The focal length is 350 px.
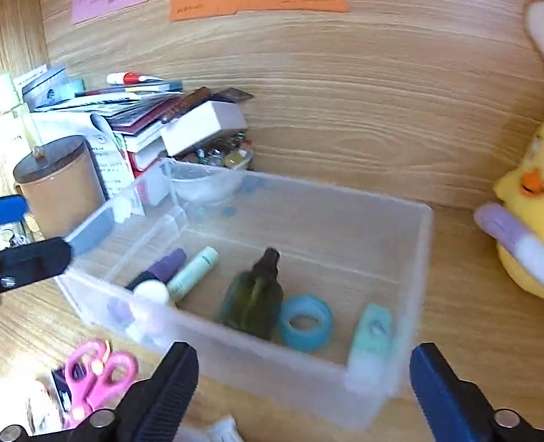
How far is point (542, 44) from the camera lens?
0.219 meters

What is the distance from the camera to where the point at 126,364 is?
0.759 ft

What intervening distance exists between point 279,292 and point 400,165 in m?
0.220

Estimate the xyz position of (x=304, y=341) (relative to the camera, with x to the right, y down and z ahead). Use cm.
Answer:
(2.2, 8.3, 22.9)

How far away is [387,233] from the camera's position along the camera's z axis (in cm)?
27.3

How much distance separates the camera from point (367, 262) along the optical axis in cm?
29.8

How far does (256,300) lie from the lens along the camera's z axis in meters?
0.238

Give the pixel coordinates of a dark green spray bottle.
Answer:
[256,296]

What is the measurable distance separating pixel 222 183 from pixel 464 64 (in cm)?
26.9

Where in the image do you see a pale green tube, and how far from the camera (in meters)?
(193,272), 0.288 meters

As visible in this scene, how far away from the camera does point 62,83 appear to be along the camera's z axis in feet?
1.436

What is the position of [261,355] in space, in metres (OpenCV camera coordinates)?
(-0.006, 0.065, 0.159)

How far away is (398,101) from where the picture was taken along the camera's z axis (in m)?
0.332

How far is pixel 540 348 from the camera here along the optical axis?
206 mm

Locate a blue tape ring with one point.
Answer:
[306,322]

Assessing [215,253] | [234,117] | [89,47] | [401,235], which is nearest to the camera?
[401,235]

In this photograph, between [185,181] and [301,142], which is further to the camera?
[301,142]

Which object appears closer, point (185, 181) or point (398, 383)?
point (398, 383)

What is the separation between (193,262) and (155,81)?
25.2 centimetres

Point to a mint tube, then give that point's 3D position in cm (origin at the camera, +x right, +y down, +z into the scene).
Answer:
(373, 338), at (7.1, 8.2, 22.6)

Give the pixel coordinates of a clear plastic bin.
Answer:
(415, 248)

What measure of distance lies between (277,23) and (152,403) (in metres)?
0.365
